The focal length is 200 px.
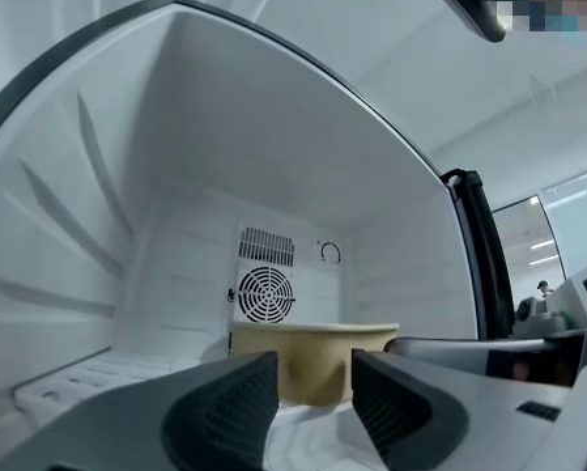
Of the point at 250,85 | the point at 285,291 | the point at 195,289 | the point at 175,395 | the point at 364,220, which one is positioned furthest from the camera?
the point at 364,220

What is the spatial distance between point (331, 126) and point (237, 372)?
21.1 cm

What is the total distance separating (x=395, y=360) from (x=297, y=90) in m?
0.20

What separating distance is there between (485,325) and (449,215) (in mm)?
158

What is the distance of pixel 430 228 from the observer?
25.2 centimetres

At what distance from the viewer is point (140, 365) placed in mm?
162

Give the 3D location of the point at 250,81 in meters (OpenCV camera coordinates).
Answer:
(-0.038, -0.131, 0.148)

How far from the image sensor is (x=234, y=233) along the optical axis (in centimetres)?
27.9

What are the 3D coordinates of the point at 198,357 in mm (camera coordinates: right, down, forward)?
(-116, 142, 197)

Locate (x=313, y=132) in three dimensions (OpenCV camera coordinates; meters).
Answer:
(0.019, -0.106, 0.193)

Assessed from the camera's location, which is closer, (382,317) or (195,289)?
(195,289)

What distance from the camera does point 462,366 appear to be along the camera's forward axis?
0.239 feet

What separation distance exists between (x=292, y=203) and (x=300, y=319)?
0.18 metres

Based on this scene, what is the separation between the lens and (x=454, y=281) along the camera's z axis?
204 millimetres

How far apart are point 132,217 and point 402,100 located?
83.94 inches

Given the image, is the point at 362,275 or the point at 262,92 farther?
the point at 362,275

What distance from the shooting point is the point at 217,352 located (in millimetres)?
210

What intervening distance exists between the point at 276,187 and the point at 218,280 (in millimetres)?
147

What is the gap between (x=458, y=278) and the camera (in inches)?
7.90

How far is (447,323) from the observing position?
0.19 m

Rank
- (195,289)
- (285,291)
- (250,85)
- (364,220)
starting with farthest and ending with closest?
(364,220) → (285,291) → (195,289) → (250,85)

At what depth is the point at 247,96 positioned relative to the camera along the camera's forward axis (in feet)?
0.52

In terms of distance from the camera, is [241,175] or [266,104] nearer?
[266,104]
